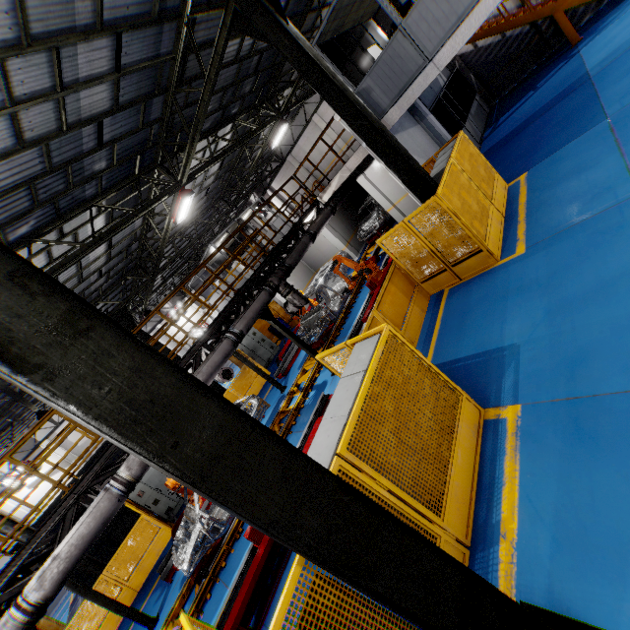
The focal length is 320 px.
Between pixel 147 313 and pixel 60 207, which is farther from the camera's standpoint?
pixel 147 313

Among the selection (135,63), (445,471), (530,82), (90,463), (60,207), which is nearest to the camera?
(445,471)

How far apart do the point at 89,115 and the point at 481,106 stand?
18.8 metres

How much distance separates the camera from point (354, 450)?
11.8 feet

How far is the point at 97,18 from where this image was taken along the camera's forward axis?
5691mm

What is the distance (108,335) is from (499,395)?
5.43 m

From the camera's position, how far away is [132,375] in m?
1.55

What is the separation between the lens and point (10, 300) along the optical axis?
1.41m

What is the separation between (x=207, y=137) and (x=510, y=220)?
11381 millimetres

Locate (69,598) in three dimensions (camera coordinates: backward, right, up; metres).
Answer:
(-19.95, -15.56, -17.99)

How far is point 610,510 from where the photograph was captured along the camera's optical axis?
316cm

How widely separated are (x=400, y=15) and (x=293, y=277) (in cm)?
1367

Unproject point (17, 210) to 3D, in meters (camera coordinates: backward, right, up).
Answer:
(-7.31, -6.91, 2.43)

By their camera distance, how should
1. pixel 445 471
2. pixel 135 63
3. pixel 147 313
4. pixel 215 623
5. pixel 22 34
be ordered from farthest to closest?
1. pixel 147 313
2. pixel 135 63
3. pixel 215 623
4. pixel 22 34
5. pixel 445 471

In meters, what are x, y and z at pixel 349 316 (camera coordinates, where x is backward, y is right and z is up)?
(-13.33, 1.48, -0.06)

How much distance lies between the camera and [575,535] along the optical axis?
3250 mm

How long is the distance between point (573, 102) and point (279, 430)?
14240mm

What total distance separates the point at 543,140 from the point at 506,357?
8.55 metres

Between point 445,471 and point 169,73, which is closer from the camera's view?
point 445,471

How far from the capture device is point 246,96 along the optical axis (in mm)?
13625

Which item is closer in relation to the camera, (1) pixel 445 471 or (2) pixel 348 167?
(1) pixel 445 471

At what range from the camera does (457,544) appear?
3.85m

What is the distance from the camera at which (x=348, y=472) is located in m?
3.44
